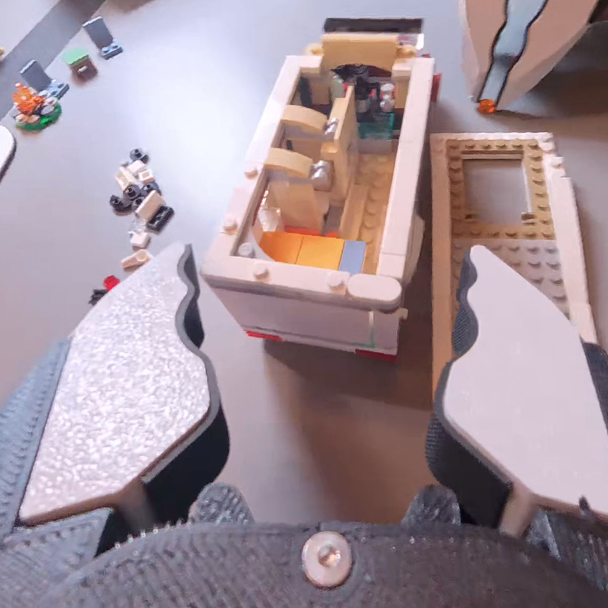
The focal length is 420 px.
From the camera, how far is the spot at (x=600, y=303)?
Options: 17.5 cm | 26.9 cm | 41.3 cm | 11.4 cm
=> 17.5 cm
From the camera, how far is the spot at (x=164, y=346)?
Options: 8.8 cm | 4.3 cm
=> 8.8 cm
From the camera, how far is the spot at (x=407, y=147)?
Options: 14.4 cm | 44.4 cm | 20.9 cm | 30.5 cm
=> 14.4 cm
From the camera, how far is the spot at (x=599, y=228)?
Options: 6.9 cm | 18.9 cm | 31.5 cm | 11.4 cm
=> 18.9 cm
From the camera, how far is the spot at (x=116, y=220)?
Options: 24.4 cm | 13.8 cm | 43.2 cm
=> 24.4 cm
From the camera, how far is the spot at (x=468, y=574)?
Options: 3.0 cm | 8.3 cm | 5.0 cm | 13.6 cm
=> 5.0 cm
From this vantage point, how far off is the spot at (x=43, y=44)?
Options: 34.2 cm | 64.7 cm
=> 34.2 cm
Estimate how far the spot at (x=116, y=220) lies from the spot at (x=43, y=44) in the physical scene.
Options: 66.4 cm | 21.9 cm | 38.1 cm | 12.6 cm
=> 21.9 cm
